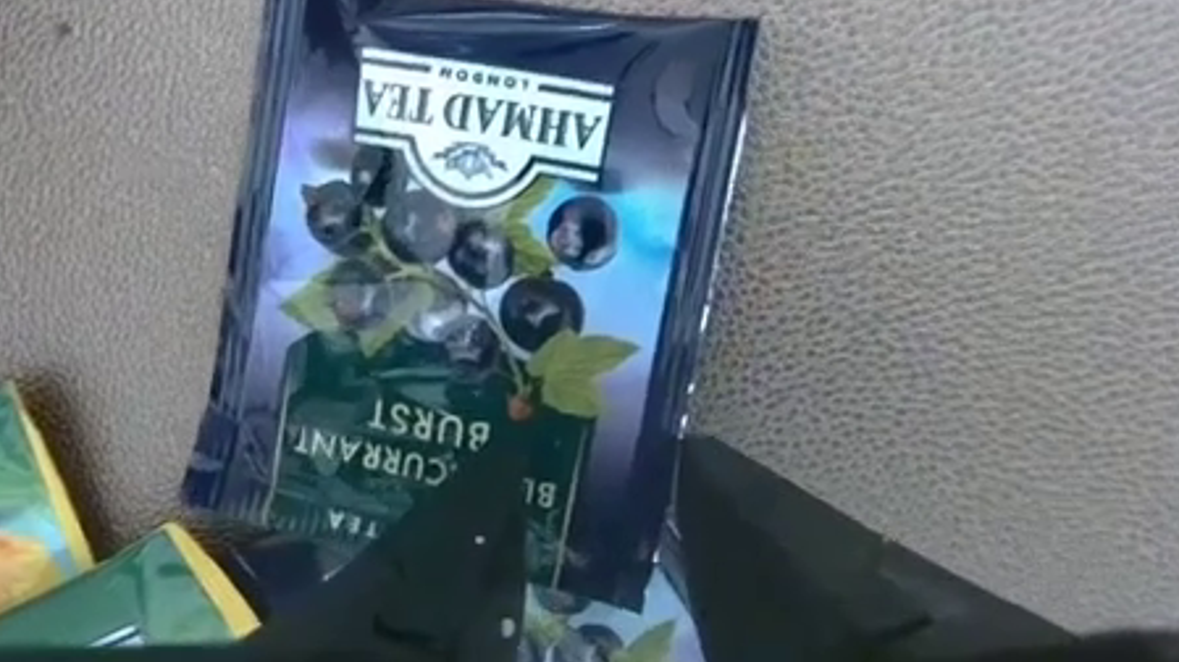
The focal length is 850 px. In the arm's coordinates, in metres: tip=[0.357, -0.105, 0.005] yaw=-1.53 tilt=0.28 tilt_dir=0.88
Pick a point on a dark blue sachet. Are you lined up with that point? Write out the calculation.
Dark blue sachet: pixel (473, 295)
Spot straight below the gripper: (613, 470)
Error right in the picture ≈ -0.018 m
Error up in the picture ≈ 0.022 m
Picture right, in the arm's axes = (cos(yaw), sin(yaw)) = (cos(-1.53), sin(-1.53)) = (0.041, -0.999)
Picture up, in the arm's axes = (-sin(yaw), cos(yaw)) = (0.999, 0.041)
Move = error right * picture right + error up * picture up = -0.018 * (0.041, -0.999) + 0.022 * (0.999, 0.041) = (0.021, 0.019) m
Target = tip + move = (0.357, -0.105) + (0.021, 0.019) = (0.378, -0.086) m
Distance to move = sqrt(0.021^2 + 0.019^2) = 0.028 m
Lined up (within 0.02 m)? 0.028 >= 0.02, so no
